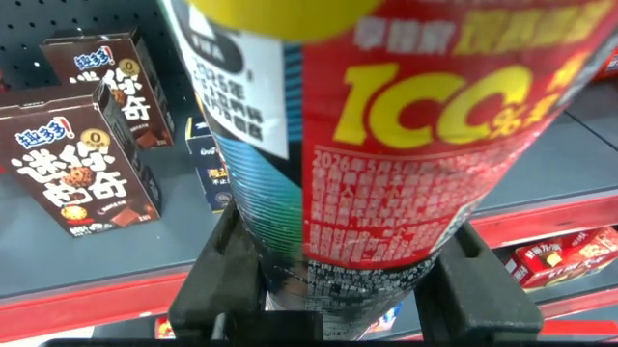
quick q: the red chip can at pixel x=387, y=145 farther from cam than the surface at x=185, y=250? no
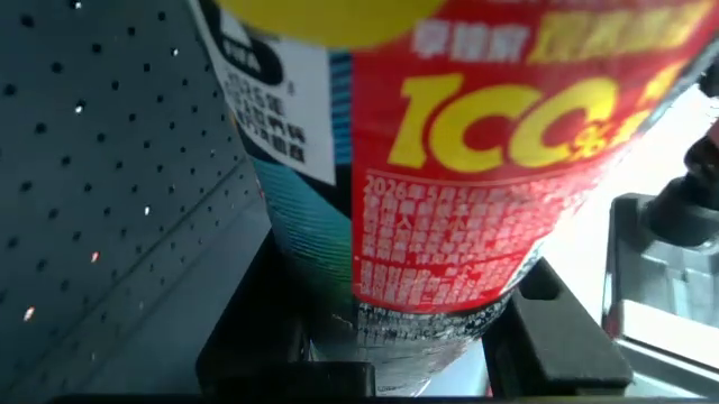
quick q: the surface at x=579, y=269 farther from cam than the surface at x=236, y=186? yes
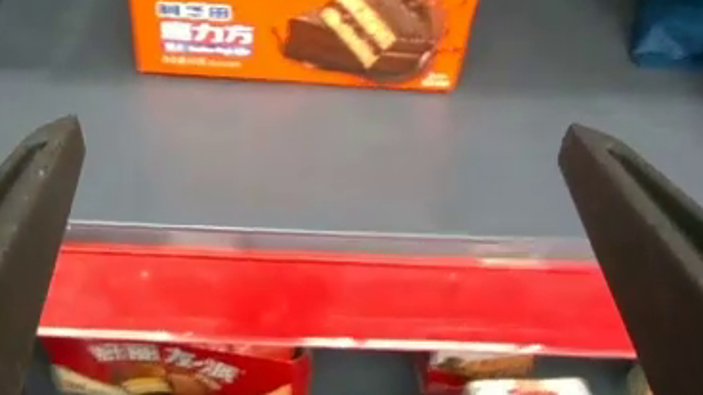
quick q: the surface at x=31, y=90 farther from cam than the surface at x=606, y=33? no
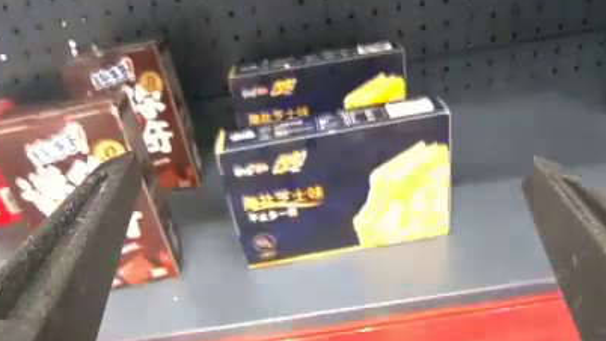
quick q: the surface at x=145, y=44 farther from cam than the red strip at pixel x=336, y=337? yes
